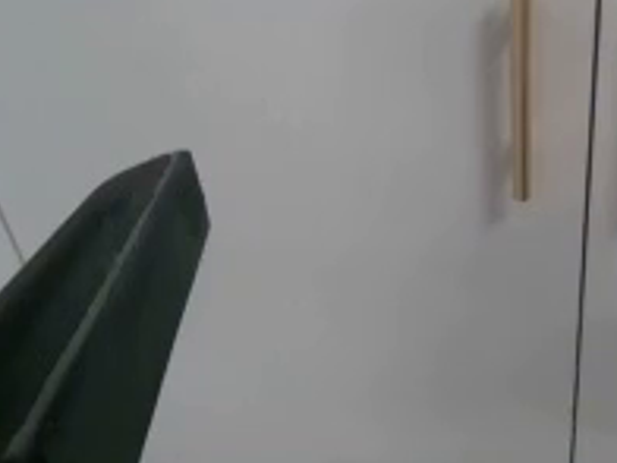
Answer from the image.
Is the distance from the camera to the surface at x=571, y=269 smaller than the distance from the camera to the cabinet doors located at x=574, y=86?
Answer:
no
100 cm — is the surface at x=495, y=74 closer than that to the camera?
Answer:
yes
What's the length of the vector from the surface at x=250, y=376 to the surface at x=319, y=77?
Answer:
291 mm
